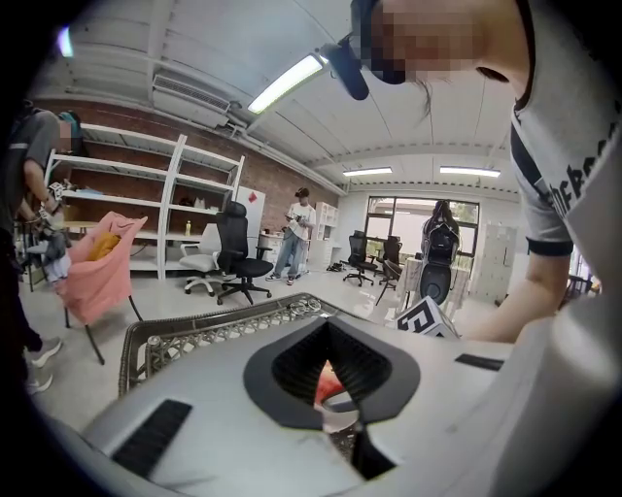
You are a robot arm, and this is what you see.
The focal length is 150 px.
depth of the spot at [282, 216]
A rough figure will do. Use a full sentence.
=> The spot at [282, 216] lies at roughly 11 feet from the camera.
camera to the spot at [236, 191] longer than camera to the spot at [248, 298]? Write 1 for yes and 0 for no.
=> 1
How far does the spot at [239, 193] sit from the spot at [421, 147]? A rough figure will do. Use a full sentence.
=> The distance separating the spot at [421, 147] and the spot at [239, 193] is roughly 10 feet.
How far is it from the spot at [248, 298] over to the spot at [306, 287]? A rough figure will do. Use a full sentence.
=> The straight-line distance between the spot at [248, 298] and the spot at [306, 287] is 3 feet.
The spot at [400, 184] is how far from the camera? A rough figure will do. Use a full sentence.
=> The camera depth at the spot at [400, 184] is 12 feet.
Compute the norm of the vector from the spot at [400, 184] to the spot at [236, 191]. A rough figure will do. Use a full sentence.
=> The distance from the spot at [400, 184] to the spot at [236, 191] is 13 feet.
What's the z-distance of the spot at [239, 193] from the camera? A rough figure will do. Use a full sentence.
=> From where the picture was taken, the spot at [239, 193] is about 6 feet away.
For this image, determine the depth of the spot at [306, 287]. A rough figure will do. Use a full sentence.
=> The z-distance from the camera to the spot at [306, 287] is 7 feet.
